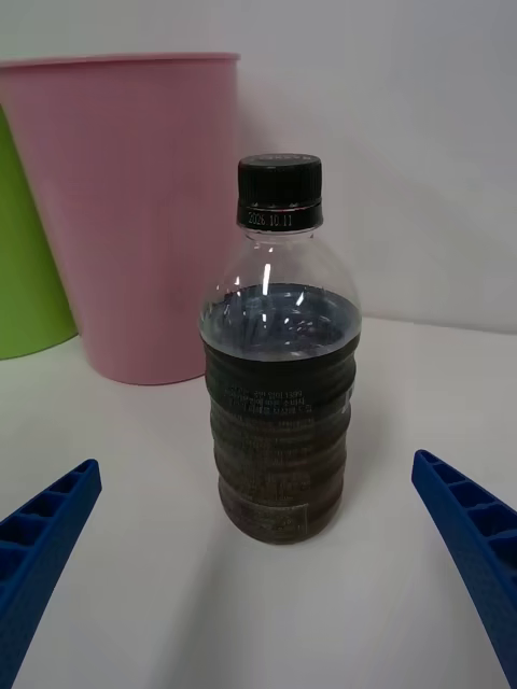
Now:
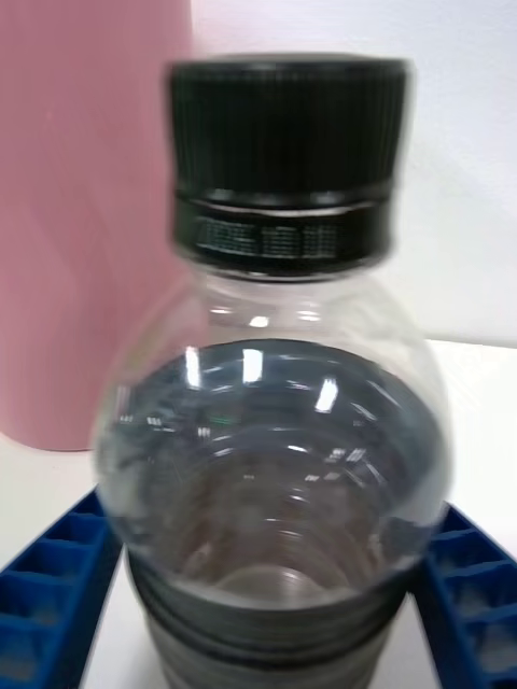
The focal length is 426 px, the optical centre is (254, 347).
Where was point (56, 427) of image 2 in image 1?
[136, 366]
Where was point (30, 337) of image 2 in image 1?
[126, 299]
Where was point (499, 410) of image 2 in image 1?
[463, 372]
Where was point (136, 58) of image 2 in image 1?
[201, 127]
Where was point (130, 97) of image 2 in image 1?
[197, 149]
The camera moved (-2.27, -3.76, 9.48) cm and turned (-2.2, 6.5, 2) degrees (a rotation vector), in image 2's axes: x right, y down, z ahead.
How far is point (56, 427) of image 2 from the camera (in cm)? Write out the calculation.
In image 1: (136, 366)
Lens distortion: small
With the camera's turn undone = (136, 366) rotated by (2.2, -6.5, -2) degrees = (83, 355)
Shift in y = 355 - 427 = -72 px
Pixels from centre = 355 - 347 = 8 px
Depth = (focal length · move down - pixels from centre · move ahead) / shift = (426 · (-3.76) - 8 · 9.48) / (-72) = (-1601.76 - 75.84) / (-72) = -1677.6 / (-72) = 23.3 cm
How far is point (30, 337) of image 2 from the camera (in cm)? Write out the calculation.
In image 1: (126, 299)
Lens distortion: small
With the camera's turn undone = (126, 299) rotated by (2.2, -6.5, -2) degrees = (68, 286)
Shift in y = 286 - 337 = -51 px
Pixels from centre = 286 - 347 = -61 px
Depth = (focal length · move down - pixels from centre · move ahead) / shift = (426 · (-3.76) - (-61) · 9.48) / (-51) = (-1601.76 - (-578.28)) / (-51) = -1023.48 / (-51) = 20.1 cm
